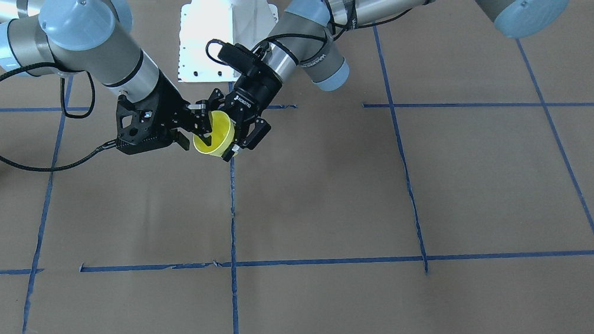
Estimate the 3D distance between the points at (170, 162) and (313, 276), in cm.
40.9
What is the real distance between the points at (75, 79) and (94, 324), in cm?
61.0
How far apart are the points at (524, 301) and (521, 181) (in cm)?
29.1
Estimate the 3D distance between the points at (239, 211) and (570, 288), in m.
0.71
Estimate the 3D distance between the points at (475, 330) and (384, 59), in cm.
70.4
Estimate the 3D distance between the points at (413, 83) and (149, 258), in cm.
79.0
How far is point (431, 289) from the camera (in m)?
0.83
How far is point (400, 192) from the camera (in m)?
0.92
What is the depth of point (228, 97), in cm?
77.7
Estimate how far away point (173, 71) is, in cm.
103.1
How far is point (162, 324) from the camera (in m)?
0.78
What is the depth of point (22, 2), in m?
0.64
